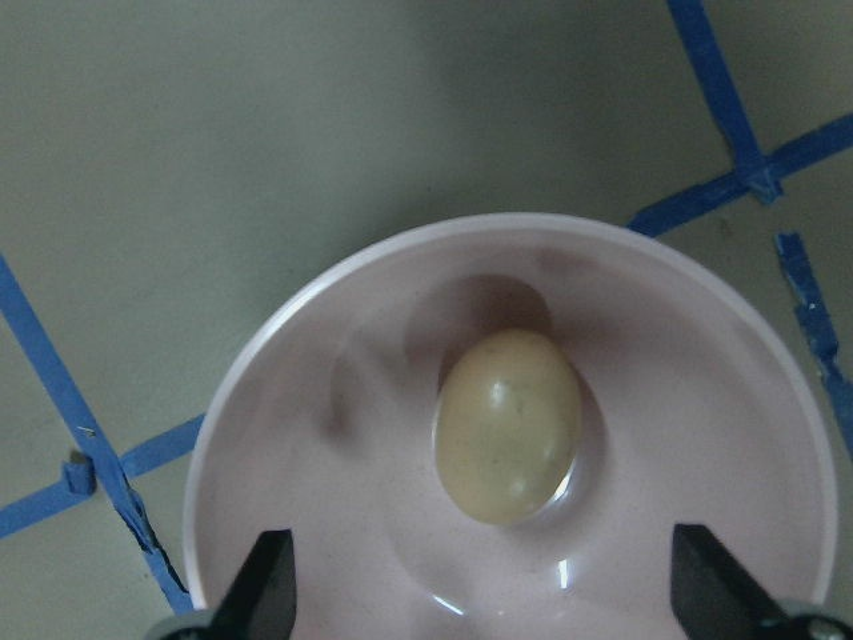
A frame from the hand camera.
The width of the egg located at (508, 420) is 4.1 cm.
The estimated depth of the bowl located at (703, 427) from the camera is 17.4 cm.
